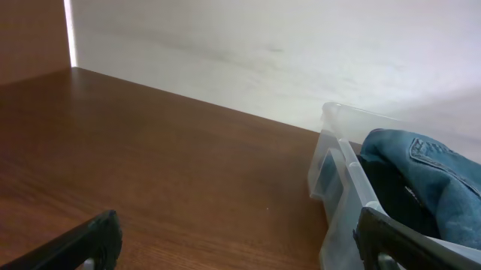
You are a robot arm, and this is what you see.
Determine whether the jeans at (x=441, y=175) is within 40 centimeters of the end-effector fingertips. Yes or no?

Yes.

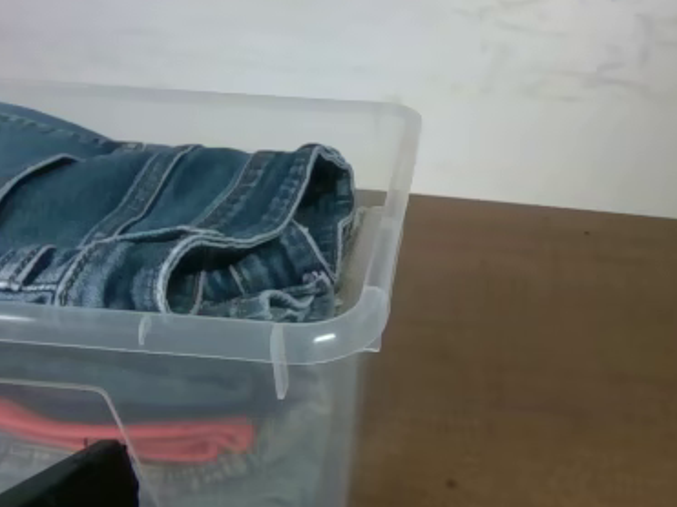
Determine whether the container at (x=106, y=369) is within 7.2 centimeters of the end-effector fingertips. Yes or no?

No.

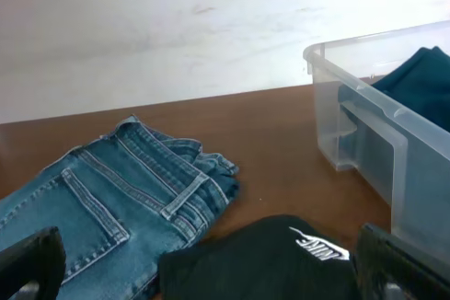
Determine whether the black garment at (x=259, y=264) is within 20 centimeters of the end-effector fingertips. Yes or no?

Yes.

